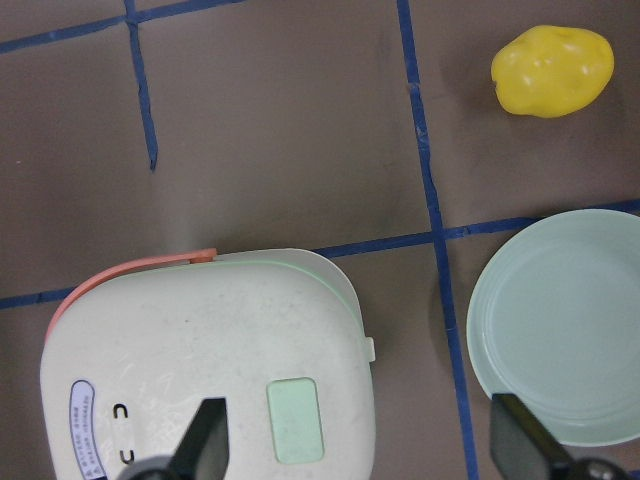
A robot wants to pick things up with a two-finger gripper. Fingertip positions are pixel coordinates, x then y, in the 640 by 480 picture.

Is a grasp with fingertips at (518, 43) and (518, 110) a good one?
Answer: No

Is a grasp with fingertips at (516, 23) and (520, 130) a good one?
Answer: Yes

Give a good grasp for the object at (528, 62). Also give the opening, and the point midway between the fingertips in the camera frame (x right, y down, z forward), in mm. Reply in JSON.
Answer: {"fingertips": [[539, 132], [549, 22]], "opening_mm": 88, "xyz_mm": [176, -129, 372]}

